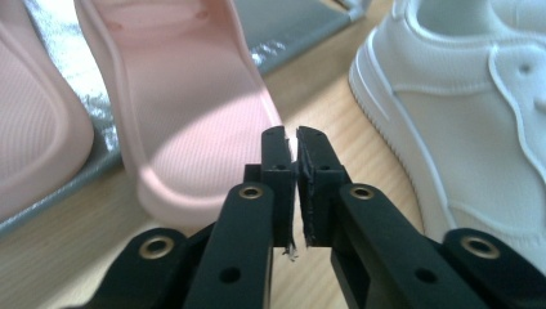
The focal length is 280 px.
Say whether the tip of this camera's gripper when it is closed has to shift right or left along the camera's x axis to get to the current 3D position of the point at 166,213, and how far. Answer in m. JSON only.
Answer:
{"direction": "left", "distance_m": 0.052}

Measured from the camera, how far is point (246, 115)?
153 mm

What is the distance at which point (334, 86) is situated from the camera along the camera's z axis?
0.238m

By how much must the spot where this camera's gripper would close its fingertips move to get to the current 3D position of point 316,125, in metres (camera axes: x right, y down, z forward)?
(0.028, -0.018, 0.106)

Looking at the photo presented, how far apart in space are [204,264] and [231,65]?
146 millimetres

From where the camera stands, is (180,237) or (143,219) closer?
(180,237)

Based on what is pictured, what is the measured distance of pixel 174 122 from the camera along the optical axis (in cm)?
14.6

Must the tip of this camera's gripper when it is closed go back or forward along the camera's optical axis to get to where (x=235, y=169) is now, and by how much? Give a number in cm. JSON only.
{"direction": "forward", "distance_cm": 1.9}

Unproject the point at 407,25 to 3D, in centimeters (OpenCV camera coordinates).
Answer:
(8.3, -8.0, 17.1)

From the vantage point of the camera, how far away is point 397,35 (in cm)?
17.9

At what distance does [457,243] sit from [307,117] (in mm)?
163

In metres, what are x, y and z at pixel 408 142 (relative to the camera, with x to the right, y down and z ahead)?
(0.091, -0.008, 0.186)

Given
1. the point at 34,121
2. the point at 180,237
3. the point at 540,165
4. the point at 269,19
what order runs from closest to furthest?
the point at 180,237, the point at 540,165, the point at 34,121, the point at 269,19

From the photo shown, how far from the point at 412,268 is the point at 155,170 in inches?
4.52

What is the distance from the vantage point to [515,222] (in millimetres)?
129

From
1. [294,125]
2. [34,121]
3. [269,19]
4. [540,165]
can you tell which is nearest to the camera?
[540,165]

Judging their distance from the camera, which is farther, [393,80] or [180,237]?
[393,80]

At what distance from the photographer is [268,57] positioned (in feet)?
0.778

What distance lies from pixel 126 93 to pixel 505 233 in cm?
20.7

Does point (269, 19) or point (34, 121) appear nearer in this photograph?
point (34, 121)

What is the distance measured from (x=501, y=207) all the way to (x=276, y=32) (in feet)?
0.699

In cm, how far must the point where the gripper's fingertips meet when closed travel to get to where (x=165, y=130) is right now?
7.0

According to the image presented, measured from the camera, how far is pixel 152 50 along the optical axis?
17.9cm

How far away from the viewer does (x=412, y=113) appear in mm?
178

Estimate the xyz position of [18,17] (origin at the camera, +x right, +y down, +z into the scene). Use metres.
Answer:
(-0.167, -0.090, 0.183)

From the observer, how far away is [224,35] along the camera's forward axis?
7.70 inches

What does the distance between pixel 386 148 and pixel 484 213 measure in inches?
3.30
